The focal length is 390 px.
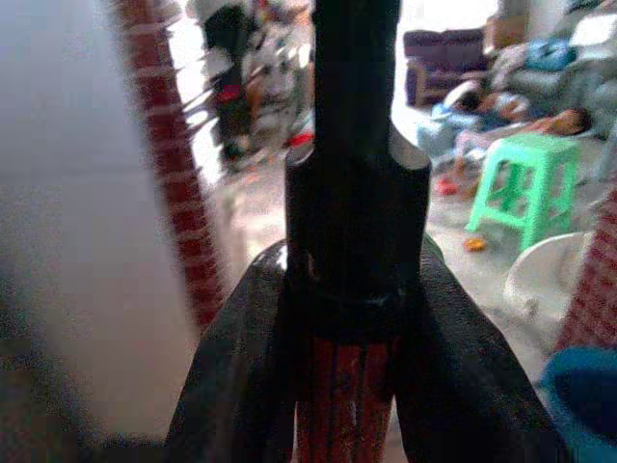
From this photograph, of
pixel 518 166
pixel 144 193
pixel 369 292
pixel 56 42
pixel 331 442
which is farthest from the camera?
pixel 518 166

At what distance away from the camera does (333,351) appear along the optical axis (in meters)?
0.068

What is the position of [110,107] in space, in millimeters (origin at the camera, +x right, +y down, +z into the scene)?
(-256, -155, 501)

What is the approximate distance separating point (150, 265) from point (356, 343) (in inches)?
24.85

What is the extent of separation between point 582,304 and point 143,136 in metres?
1.072

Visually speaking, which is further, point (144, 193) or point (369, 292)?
point (144, 193)

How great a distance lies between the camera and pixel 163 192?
0.566 metres

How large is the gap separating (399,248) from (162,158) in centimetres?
53.5

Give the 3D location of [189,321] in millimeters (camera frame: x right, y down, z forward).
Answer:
(-217, 165, 702)

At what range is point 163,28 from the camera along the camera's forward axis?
454mm

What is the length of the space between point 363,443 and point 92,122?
1.810 feet

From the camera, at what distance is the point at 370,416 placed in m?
0.078

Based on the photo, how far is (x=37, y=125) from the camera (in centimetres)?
51.1

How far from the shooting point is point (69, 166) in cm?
54.2

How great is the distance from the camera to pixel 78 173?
0.547 meters

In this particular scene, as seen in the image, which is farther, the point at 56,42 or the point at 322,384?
the point at 56,42

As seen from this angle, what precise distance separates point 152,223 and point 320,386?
1.883 feet

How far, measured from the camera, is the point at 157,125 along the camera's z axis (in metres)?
0.515

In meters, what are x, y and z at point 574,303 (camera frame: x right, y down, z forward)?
(0.684, 0.193, 1.017)

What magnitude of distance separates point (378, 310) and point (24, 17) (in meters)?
0.568

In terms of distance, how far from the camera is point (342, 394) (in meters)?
0.074

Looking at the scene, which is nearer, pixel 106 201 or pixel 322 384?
pixel 322 384

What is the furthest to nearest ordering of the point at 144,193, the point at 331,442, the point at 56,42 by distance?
the point at 144,193 → the point at 56,42 → the point at 331,442
